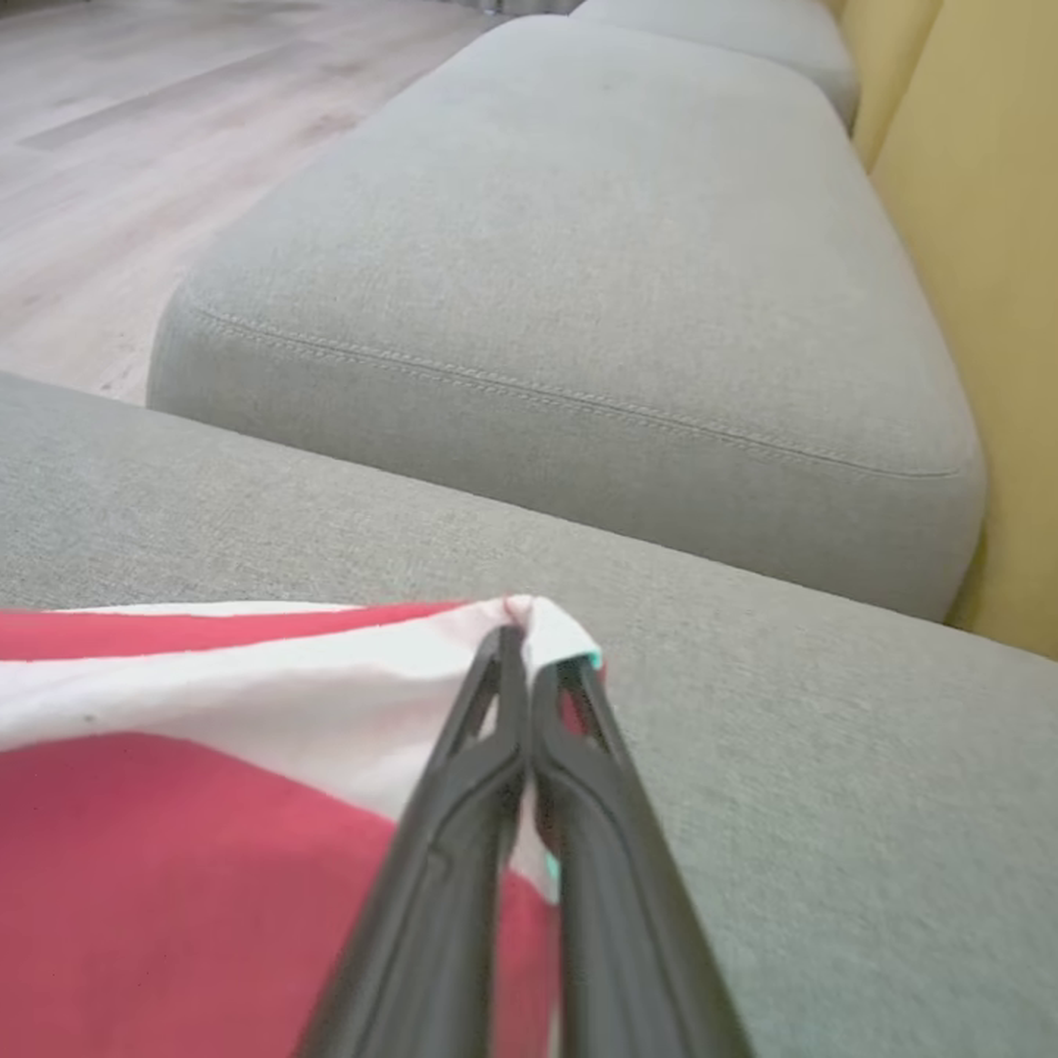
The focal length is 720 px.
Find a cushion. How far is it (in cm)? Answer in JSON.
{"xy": [562, 306], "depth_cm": 46.0}
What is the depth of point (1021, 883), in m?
0.210
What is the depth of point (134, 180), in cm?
136.6
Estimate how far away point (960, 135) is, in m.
0.780
